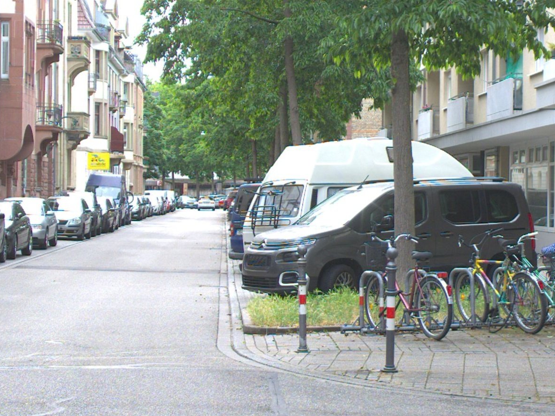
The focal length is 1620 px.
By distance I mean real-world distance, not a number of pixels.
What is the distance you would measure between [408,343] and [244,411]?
5489 mm

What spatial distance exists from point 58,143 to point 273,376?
6016 centimetres

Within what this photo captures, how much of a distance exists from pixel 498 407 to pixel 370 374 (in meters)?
2.11

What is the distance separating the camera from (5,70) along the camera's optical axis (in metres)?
56.8

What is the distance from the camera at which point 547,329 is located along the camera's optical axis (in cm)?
1727

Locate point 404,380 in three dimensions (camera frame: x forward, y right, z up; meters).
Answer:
(13.39, 1.05, -1.42)

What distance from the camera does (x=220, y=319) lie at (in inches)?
792

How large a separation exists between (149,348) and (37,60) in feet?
140

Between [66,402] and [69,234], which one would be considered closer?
[66,402]

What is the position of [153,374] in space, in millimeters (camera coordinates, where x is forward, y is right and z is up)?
(13159, -1011, -1345)

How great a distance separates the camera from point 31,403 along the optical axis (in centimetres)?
1133

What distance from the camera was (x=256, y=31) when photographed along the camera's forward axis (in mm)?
43170

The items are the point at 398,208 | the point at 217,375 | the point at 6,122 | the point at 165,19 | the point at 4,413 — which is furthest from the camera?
the point at 6,122

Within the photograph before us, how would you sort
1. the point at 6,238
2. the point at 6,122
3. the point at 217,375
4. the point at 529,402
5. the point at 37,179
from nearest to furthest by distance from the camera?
the point at 529,402
the point at 217,375
the point at 6,238
the point at 6,122
the point at 37,179

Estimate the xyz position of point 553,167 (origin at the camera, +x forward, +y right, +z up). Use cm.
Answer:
(4153, 709, 103)

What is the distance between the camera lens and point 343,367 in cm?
1420

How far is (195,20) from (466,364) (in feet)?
90.9

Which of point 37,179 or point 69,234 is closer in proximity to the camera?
point 69,234

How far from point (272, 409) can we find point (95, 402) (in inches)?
49.3

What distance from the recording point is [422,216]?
812 inches

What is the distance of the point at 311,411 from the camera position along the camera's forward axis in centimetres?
1104

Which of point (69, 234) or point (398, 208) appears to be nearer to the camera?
point (398, 208)

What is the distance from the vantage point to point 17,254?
37.1 meters
